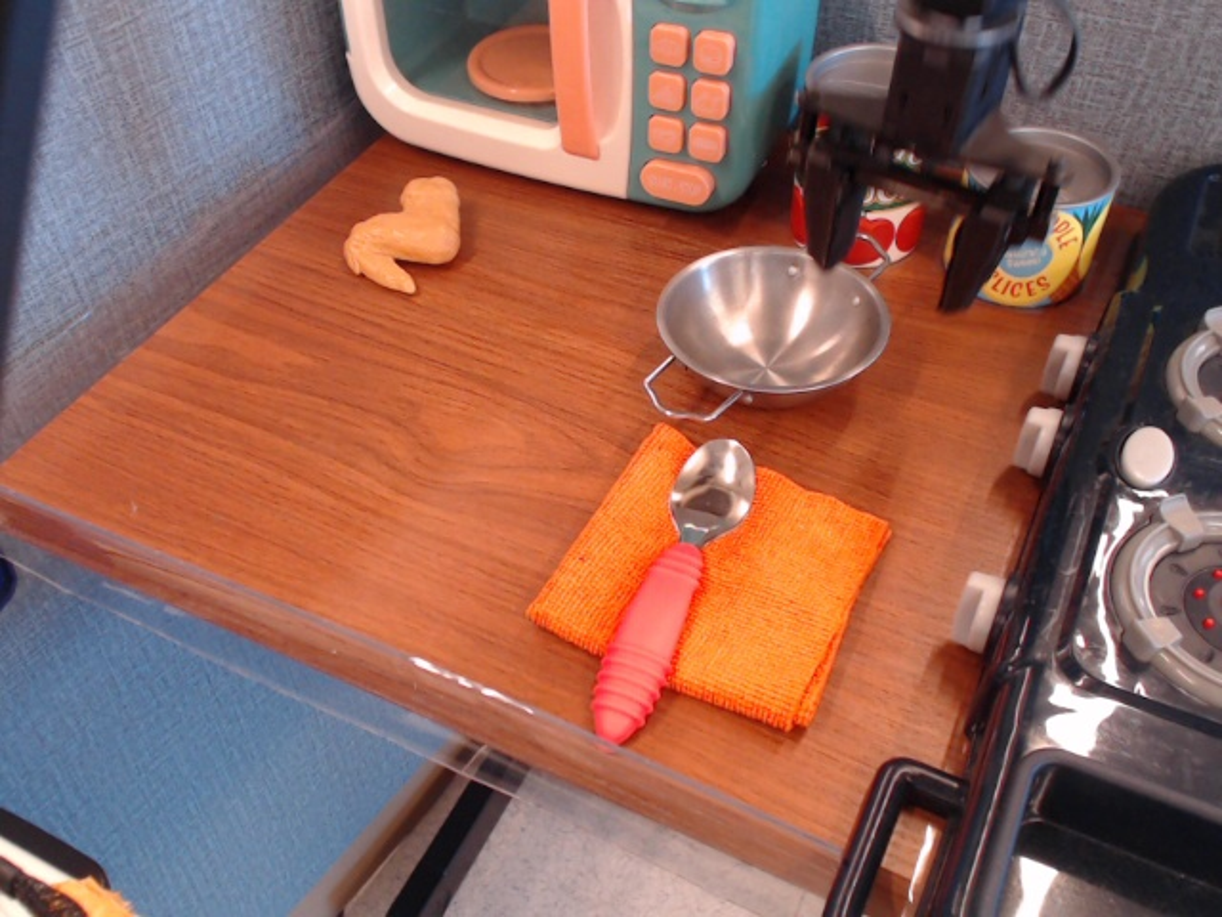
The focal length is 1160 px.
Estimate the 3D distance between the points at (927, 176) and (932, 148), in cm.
2.3
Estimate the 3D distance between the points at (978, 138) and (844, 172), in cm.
4.9
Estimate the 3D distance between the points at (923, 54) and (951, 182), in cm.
5.5
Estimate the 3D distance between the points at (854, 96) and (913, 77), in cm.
4.2
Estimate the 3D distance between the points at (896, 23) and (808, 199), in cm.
7.9
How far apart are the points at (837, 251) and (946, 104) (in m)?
0.084
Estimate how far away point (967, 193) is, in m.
0.424
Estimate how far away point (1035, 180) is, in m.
0.400
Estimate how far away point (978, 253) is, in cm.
42.1
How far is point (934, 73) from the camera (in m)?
0.394
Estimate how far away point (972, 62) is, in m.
0.384
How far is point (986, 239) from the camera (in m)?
0.416
